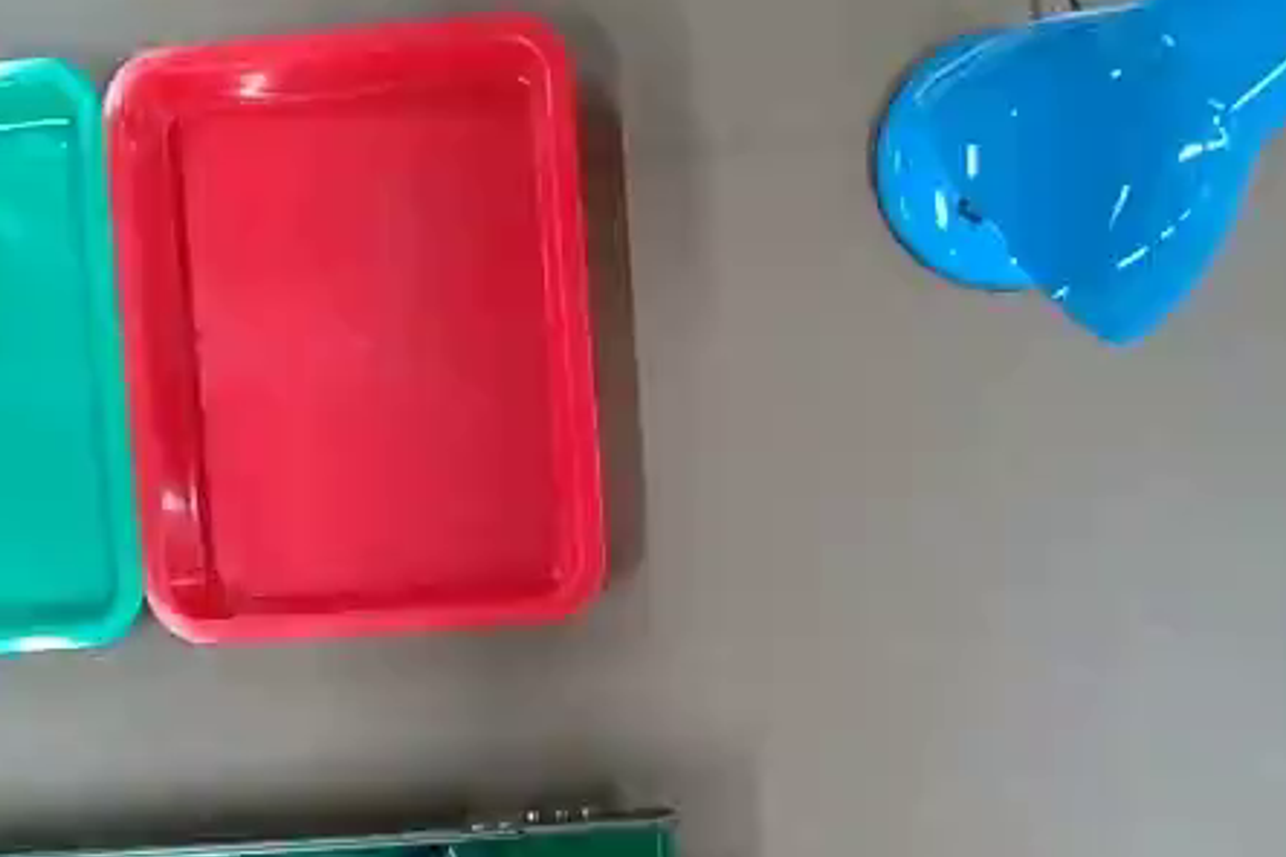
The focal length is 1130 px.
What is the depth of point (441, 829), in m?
0.660
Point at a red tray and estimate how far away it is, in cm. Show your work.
Location: (351, 259)
Endpoints: (335, 32), (378, 630)
Size in the image = sqrt((378 - 335)^2 + (630 - 32)^2) = 600 px
True size: about 32.8 cm
Depth = focal length * true size / size in the image = 1130 * 32.8 / 600 = 61.8 cm
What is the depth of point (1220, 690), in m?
0.628
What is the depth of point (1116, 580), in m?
0.628
